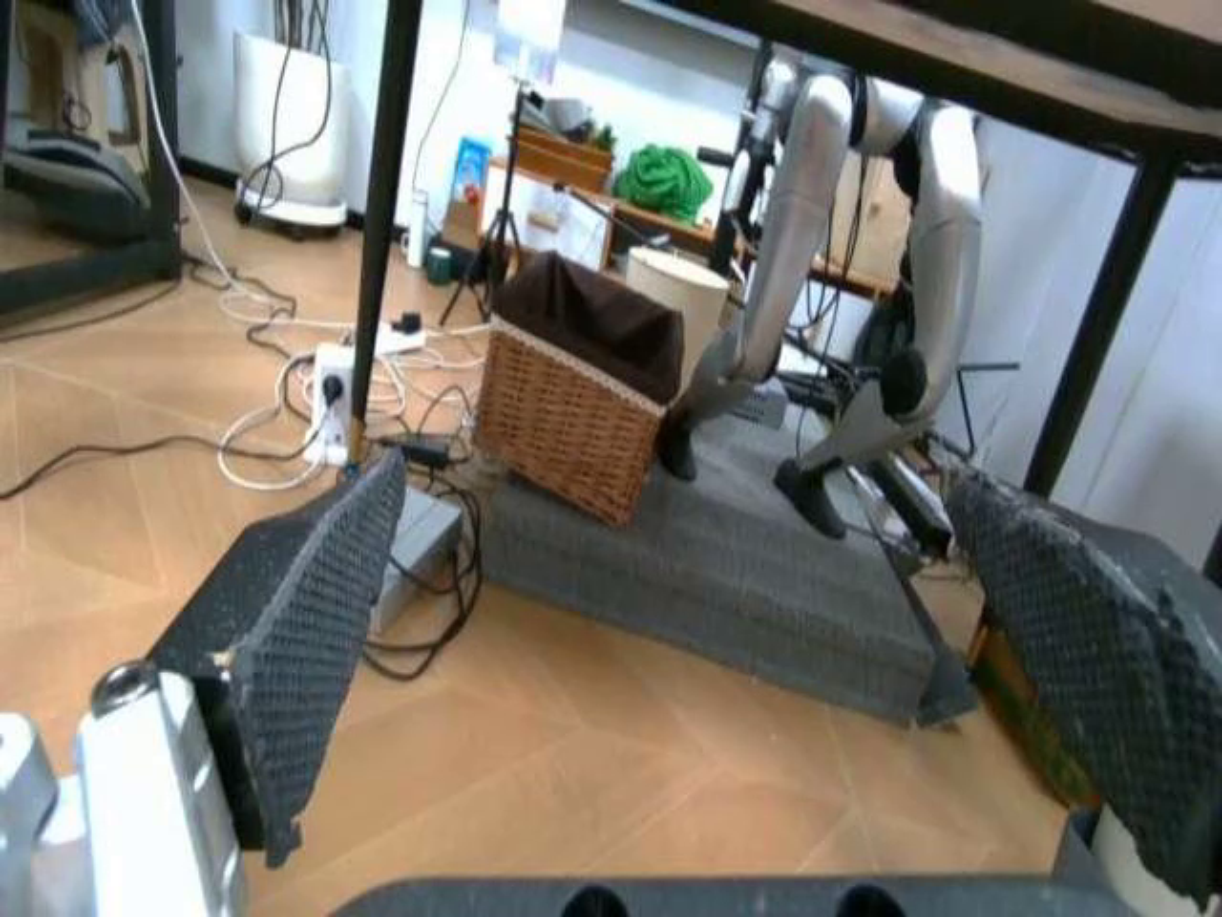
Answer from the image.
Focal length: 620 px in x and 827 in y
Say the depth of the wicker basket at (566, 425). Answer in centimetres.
102.9

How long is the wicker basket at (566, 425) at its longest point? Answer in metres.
0.293

